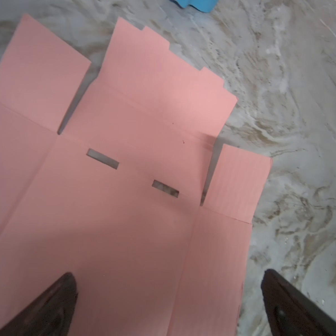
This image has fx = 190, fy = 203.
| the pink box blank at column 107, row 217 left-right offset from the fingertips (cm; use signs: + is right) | -3 |
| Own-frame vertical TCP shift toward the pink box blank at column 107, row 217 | up |
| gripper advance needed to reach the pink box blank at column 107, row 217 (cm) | 3 |
